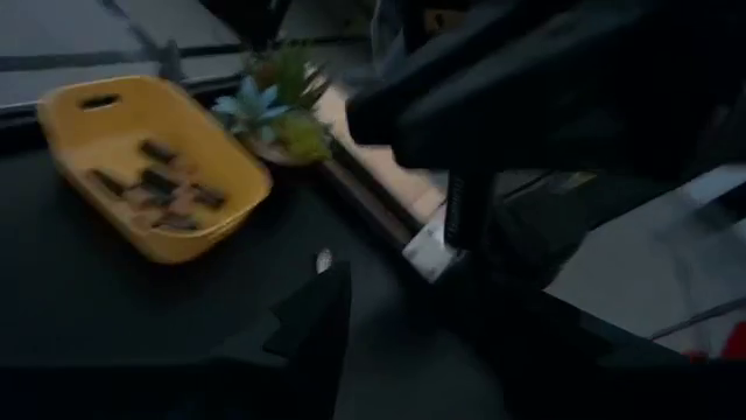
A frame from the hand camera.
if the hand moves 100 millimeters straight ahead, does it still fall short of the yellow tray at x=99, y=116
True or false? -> True.
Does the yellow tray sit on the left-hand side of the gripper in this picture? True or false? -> True.
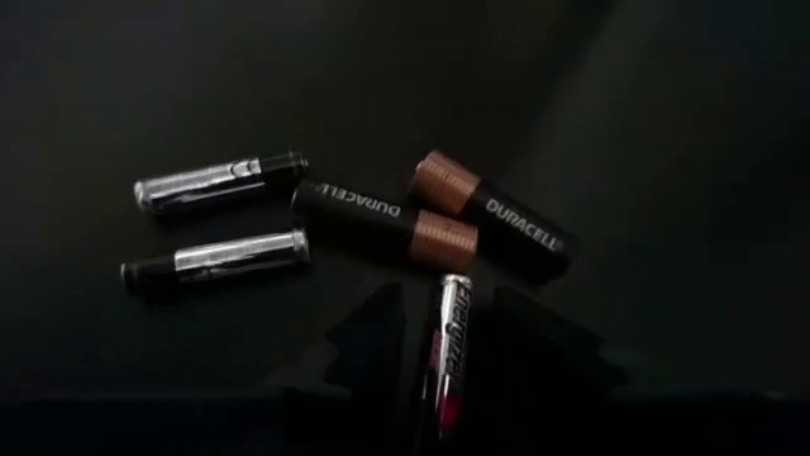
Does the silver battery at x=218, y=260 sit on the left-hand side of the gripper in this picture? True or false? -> True.
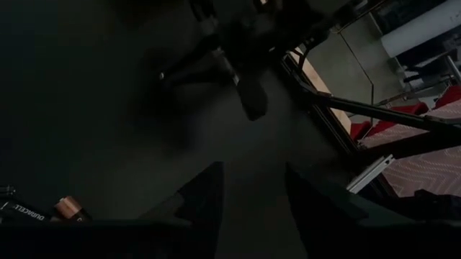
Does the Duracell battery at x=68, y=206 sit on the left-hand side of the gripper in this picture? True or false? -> True.
